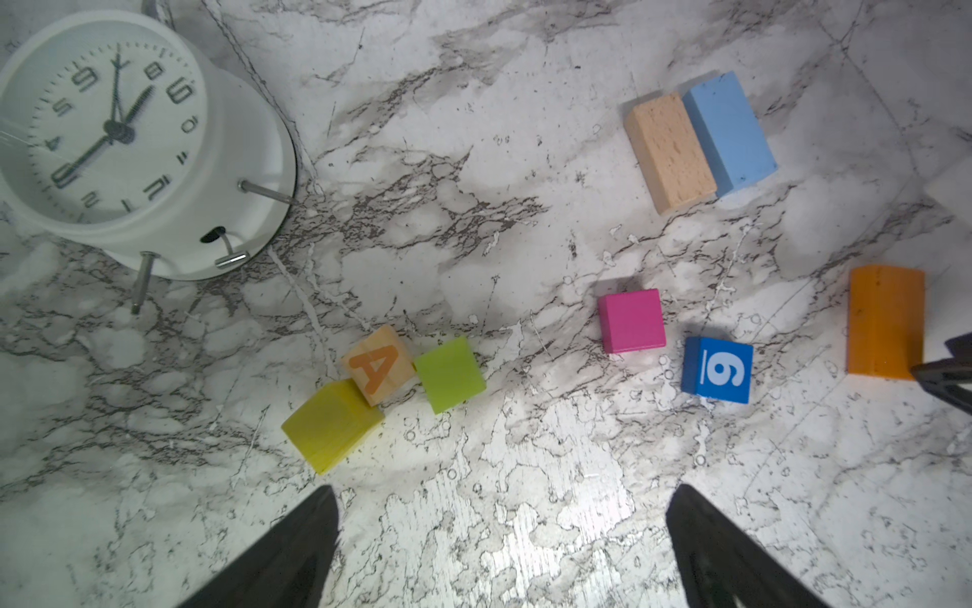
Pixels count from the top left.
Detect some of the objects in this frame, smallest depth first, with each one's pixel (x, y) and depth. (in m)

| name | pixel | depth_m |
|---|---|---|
| yellow block | [334, 421] | 0.164 |
| lime green cube | [450, 374] | 0.180 |
| natural wood block | [381, 364] | 0.181 |
| blue number block | [713, 368] | 0.182 |
| magenta cube | [633, 321] | 0.183 |
| orange block | [886, 314] | 0.186 |
| natural wood block | [675, 169] | 0.191 |
| light blue block | [738, 154] | 0.191 |

